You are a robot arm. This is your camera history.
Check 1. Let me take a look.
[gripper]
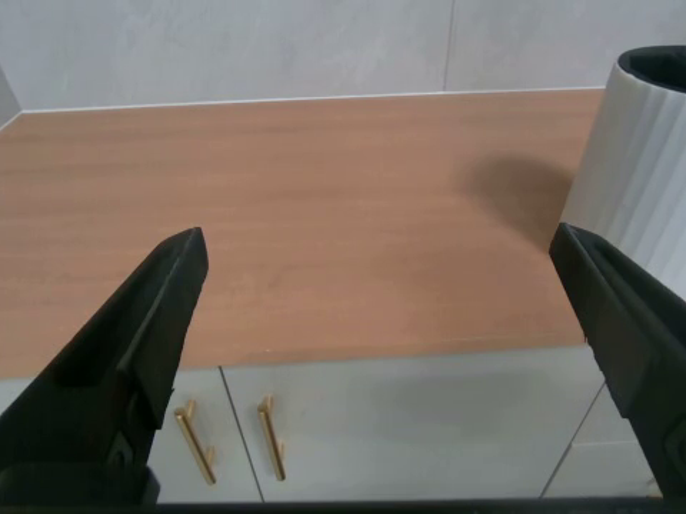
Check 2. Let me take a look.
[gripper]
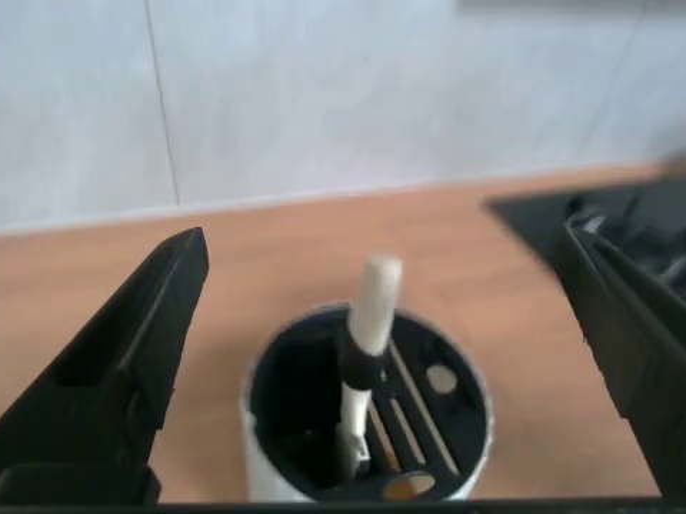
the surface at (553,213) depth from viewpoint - 861 mm
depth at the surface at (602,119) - 907 mm
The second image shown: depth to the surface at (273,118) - 677 mm
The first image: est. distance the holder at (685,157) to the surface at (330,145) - 463 mm
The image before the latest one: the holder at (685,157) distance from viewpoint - 337 mm
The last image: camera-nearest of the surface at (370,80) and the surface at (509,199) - the surface at (370,80)
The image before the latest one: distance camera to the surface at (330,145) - 700 mm
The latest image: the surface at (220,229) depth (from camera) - 686 mm
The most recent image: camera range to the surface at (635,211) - 911 mm
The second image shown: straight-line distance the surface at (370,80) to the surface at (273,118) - 155 mm
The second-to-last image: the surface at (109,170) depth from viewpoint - 656 mm
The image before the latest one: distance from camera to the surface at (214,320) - 430 mm
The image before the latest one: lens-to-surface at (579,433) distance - 555 mm
